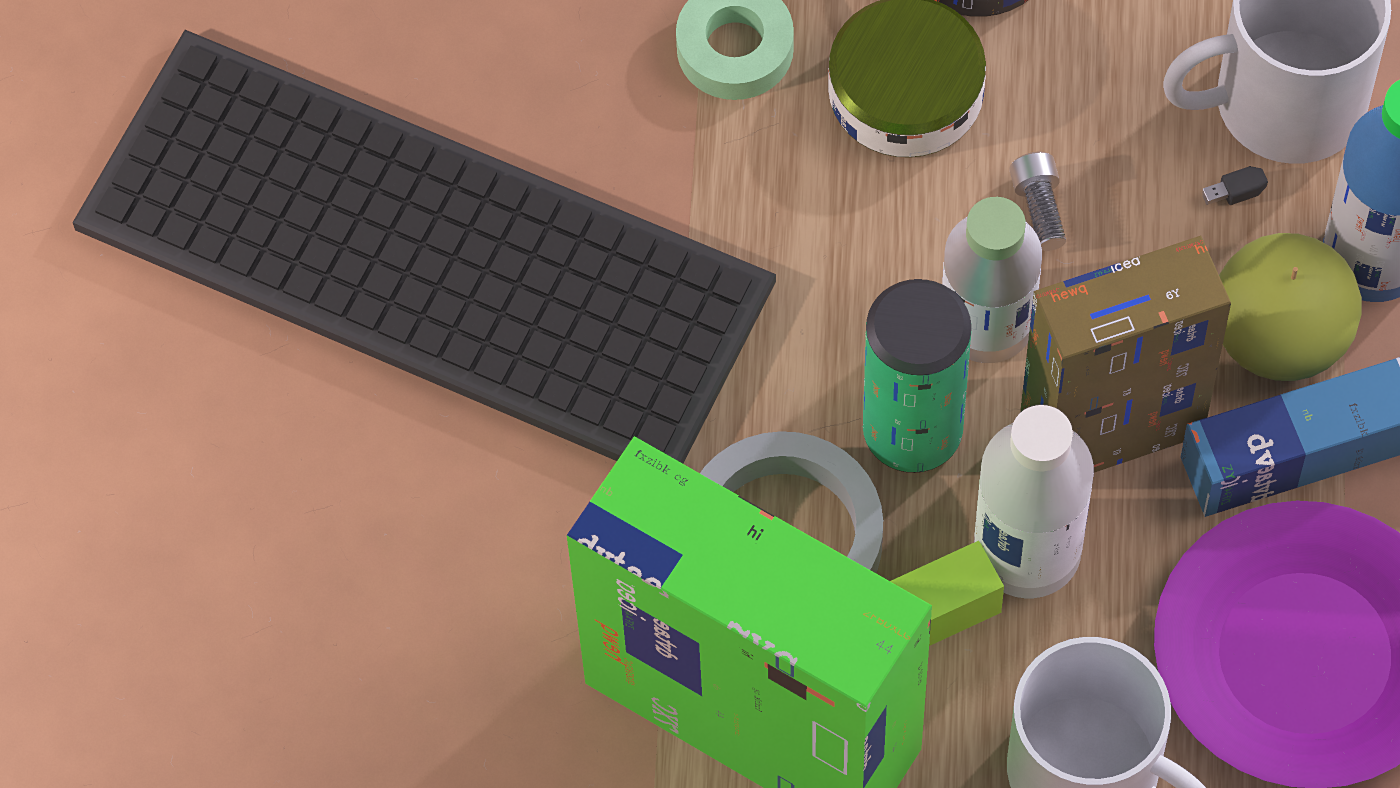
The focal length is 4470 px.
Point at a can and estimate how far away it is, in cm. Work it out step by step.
Location: (906, 77)
Opposite edges: (829, 78), (984, 78)
Apparent size = 984 − 829 = 155 px
Physical size ≈ 8.4 cm
Distance from the camera = focal length × physical size ÷ apparent size = 4470 × 8.4 ÷ 155 = 242.2 cm
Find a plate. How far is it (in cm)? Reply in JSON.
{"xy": [1288, 643], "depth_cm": 230.9}
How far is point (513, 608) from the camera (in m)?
2.33
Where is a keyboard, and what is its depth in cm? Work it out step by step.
Location: (425, 253)
Opposite edges: (125, 131), (725, 379)
Apparent size = √((725 − 125)² + (379 − 131)²) = 649 px
Physical size ≈ 35.9 cm
Distance from the camera = focal length × physical size ÷ apparent size = 4470 × 35.9 ÷ 649 = 247.3 cm
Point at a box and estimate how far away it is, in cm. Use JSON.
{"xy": [1129, 350], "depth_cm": 221.9}
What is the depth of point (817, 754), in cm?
218.9
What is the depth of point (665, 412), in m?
2.35
